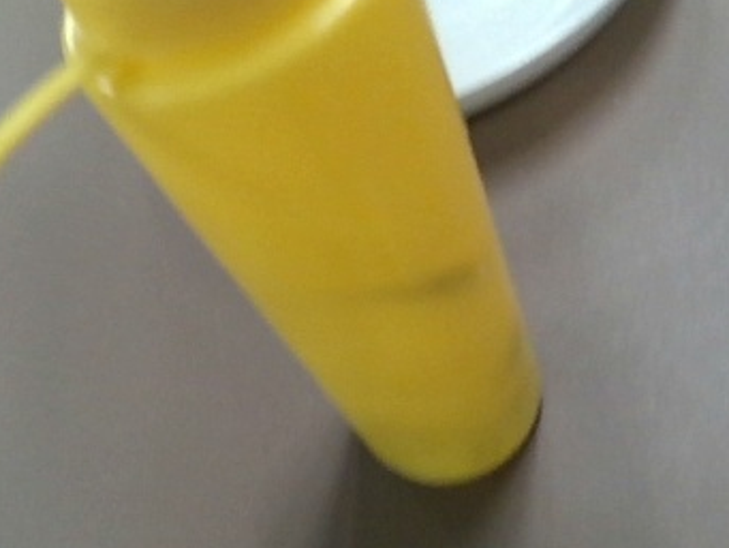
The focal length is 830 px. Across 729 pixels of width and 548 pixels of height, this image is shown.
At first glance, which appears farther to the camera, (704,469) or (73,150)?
(73,150)

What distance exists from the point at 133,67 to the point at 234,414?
0.148m

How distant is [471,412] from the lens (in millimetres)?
174

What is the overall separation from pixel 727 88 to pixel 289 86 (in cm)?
17.9

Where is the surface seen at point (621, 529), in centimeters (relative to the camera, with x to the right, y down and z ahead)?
(5.7, 5.7, 18.5)

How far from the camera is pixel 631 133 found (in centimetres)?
24.0

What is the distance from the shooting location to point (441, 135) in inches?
4.87

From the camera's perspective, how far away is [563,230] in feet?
0.757

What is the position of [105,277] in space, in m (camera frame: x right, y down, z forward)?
(-0.088, 0.001, 0.279)

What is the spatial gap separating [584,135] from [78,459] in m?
0.177

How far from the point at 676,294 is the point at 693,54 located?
3.23 inches

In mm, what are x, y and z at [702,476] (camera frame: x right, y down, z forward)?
(75, 45, 185)

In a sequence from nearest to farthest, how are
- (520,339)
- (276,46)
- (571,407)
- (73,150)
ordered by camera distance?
(276,46)
(520,339)
(571,407)
(73,150)

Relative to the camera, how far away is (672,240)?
8.61 inches

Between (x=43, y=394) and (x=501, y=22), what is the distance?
0.625 feet

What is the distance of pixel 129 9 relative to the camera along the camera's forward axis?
0.093m

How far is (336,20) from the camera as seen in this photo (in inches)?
3.86

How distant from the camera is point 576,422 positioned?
0.201 m

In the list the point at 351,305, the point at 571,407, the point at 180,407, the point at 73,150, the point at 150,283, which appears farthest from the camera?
the point at 73,150

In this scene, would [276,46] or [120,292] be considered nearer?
[276,46]

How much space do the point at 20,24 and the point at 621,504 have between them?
0.344 m

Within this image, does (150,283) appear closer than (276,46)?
No

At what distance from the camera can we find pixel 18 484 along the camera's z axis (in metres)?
0.244
